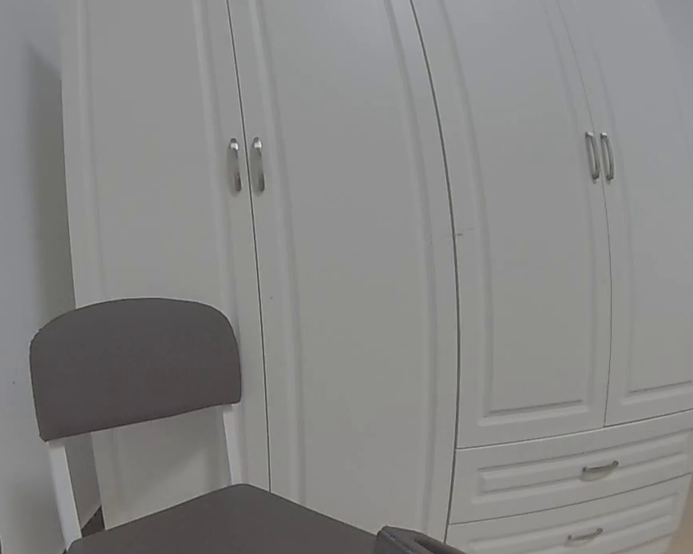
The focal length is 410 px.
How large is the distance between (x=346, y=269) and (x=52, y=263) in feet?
2.769

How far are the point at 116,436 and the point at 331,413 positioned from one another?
465 millimetres

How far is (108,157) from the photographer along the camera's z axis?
75.7 cm

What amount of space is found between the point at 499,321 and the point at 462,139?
1.224 feet

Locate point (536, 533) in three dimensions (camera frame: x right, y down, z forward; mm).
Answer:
(505, 582, 914)

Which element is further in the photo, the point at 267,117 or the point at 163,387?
the point at 267,117

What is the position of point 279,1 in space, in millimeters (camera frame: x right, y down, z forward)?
(-101, -601, 829)

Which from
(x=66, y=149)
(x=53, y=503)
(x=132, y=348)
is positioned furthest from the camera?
(x=53, y=503)

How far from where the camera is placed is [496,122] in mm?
901

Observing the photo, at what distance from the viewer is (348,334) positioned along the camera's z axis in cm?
83.5

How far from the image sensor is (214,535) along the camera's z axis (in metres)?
0.522

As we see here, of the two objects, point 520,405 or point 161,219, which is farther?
point 520,405

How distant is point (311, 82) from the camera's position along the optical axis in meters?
0.835

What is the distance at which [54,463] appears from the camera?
46.6 centimetres

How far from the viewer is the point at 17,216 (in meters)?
0.827

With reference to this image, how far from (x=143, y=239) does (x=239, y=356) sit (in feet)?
1.019

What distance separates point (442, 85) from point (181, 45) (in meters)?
0.551

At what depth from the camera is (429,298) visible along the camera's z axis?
2.838 feet

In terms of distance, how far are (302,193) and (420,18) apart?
481 mm

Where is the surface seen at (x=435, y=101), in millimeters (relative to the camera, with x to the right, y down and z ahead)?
(199, -359, 878)

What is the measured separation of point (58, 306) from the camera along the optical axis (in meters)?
0.995

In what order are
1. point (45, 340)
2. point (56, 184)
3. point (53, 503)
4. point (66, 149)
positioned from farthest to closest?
point (56, 184), point (53, 503), point (66, 149), point (45, 340)

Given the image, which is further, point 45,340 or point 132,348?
point 132,348
